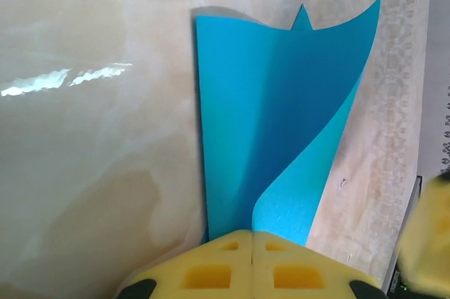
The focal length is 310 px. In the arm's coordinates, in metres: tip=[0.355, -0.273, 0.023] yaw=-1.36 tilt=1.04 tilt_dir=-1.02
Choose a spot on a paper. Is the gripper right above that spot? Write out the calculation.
Paper: pixel (271, 122)
Where the gripper would land: (227, 238)
Offset right in the picture ≈ 0.013 m
Offset up in the picture ≈ 0.036 m
Picture right, in the arm's axes = (cos(yaw), sin(yaw)) = (cos(-1.36), sin(-1.36)) = (0.209, -0.978)
Picture up, in the arm's axes = (-sin(yaw), cos(yaw)) = (0.978, 0.209)
Move = offset right * picture right + offset up * picture up = 0.013 * (0.209, -0.978) + 0.036 * (0.978, 0.209) = (0.038, -0.005) m
Target = tip + move = (0.355, -0.273) + (0.038, -0.005) = (0.393, -0.278) m
Distance to move = sqrt(0.038^2 + (-0.005)^2) = 0.038 m
Lined up (within 0.02 m)? 0.038 >= 0.02, so no
